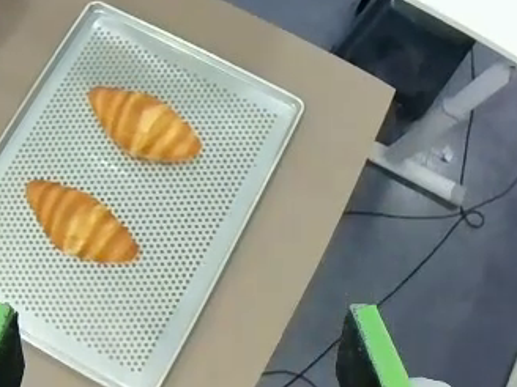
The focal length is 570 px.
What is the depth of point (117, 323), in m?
0.625
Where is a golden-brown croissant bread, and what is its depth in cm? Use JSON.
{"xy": [81, 227], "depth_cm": 60.8}
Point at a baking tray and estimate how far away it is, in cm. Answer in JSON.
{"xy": [115, 323], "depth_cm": 62.5}
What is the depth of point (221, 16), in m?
0.731
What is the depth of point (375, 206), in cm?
156.6
